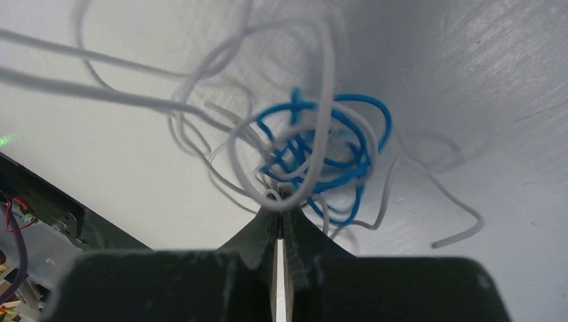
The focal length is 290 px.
How far does the camera sit from the spot at column 340, row 12?
Approximately 8.6 centimetres.
I want the one farther from the camera, the spot at column 488, row 121 or the spot at column 277, row 168.
The spot at column 277, row 168.
Is the spot at column 520, row 294 or is the spot at column 358, row 163 the farther one from the camera?
The spot at column 520, row 294.
What is the distance between the camera and the spot at column 447, row 168?
Approximately 10.8 centimetres.
How far away does the spot at column 313, row 229 sit from the point where this was shot?
Approximately 9.4 centimetres.
